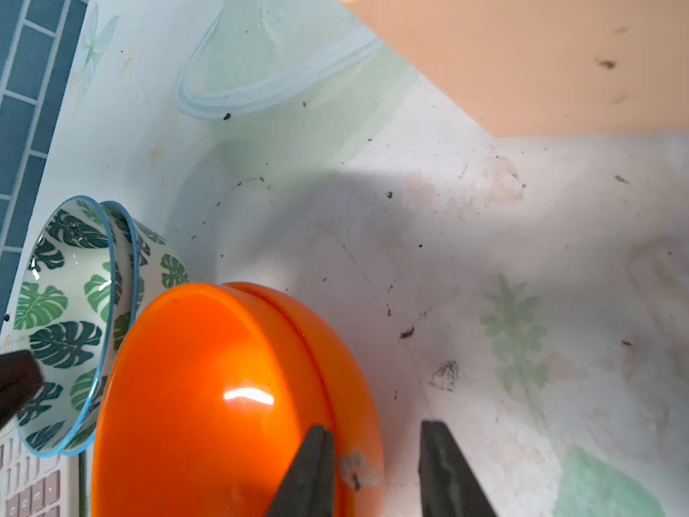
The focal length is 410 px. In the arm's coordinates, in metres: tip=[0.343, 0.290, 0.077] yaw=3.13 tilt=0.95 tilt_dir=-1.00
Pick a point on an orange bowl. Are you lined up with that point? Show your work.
Orange bowl: at (195, 494)
Spot straight below the gripper: (478, 404)
Gap right in the image ≈ -0.100 m
Gap up in the image ≈ -0.036 m
Image right, in the arm's axes = (cos(yaw), sin(yaw)) = (cos(3.13), sin(3.13)) = (-1.000, 0.012)
Image up, in the arm's axes = (-sin(yaw), cos(yaw)) = (-0.012, -1.000)
Move = gap right × image right + gap up × image up = -0.100 × (-1.000, 0.012) + (-0.036) × (-0.012, -1.000) = (0.100, 0.035) m
Target = tip + move = (0.343, 0.290) + (0.100, 0.035) = (0.443, 0.325) m
Distance to move = √(0.100² + 0.035²) = 0.106 m
Lined up (within 0.02 m)? 0.106 ≥ 0.02, so no
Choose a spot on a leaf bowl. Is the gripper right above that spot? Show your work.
Leaf bowl: at (78, 274)
Spot straight below the gripper: (478, 404)
Gap right in the image ≈ -0.245 m
Gap up in the image ≈ 0.053 m
Image right, in the arm's axes = (cos(yaw), sin(yaw)) = (cos(3.13), sin(3.13)) = (-1.000, 0.012)
Image up, in the arm's axes = (-sin(yaw), cos(yaw)) = (-0.012, -1.000)
Move = gap right × image right + gap up × image up = -0.245 × (-1.000, 0.012) + 0.053 × (-0.012, -1.000) = (0.244, -0.056) m
Target = tip + move = (0.343, 0.290) + (0.244, -0.056) = (0.587, 0.234) m
Distance to move = √(0.244² + (-0.056)²) = 0.250 m
Lined up (within 0.02 m)? 0.250 ≥ 0.02, so no
